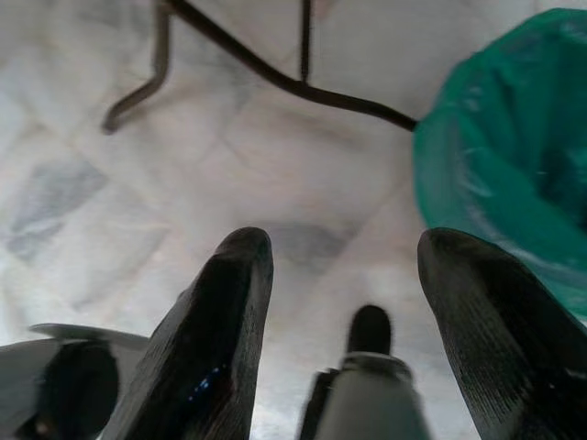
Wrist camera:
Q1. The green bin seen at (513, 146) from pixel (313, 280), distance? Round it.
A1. 37 centimeters

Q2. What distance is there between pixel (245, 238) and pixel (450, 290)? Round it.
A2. 5 centimeters

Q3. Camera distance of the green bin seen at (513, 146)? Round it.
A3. 39 centimeters

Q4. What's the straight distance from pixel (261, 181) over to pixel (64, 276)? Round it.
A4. 44 centimeters

